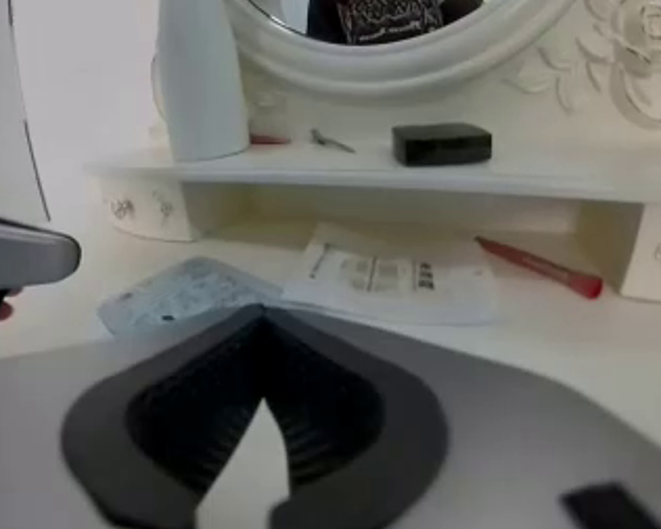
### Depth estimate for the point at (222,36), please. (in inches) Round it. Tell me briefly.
Along the camera's viewing axis, the point at (222,36) is 9 inches out.

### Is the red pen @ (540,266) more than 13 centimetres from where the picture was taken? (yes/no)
Yes

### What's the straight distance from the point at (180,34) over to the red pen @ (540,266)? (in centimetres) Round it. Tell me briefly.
Measured in 3D, the distance from the point at (180,34) to the red pen @ (540,266) is 38 centimetres.

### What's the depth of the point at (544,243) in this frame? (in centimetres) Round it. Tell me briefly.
Along the camera's viewing axis, the point at (544,243) is 27 centimetres out.

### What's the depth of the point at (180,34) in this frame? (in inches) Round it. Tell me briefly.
The range from the camera to the point at (180,34) is 9 inches.

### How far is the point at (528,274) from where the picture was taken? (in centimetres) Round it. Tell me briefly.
In camera coordinates, the point at (528,274) has a depth of 24 centimetres.

